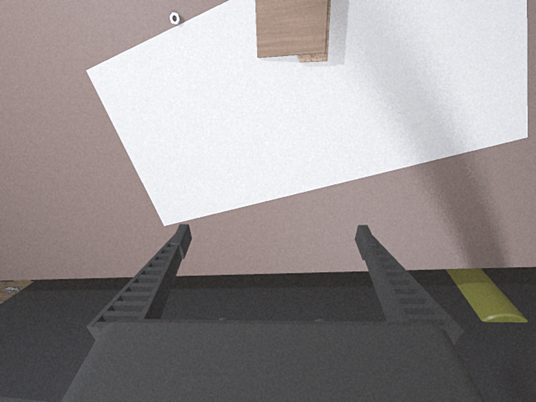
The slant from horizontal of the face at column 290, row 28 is 11°.
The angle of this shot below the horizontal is 65°.
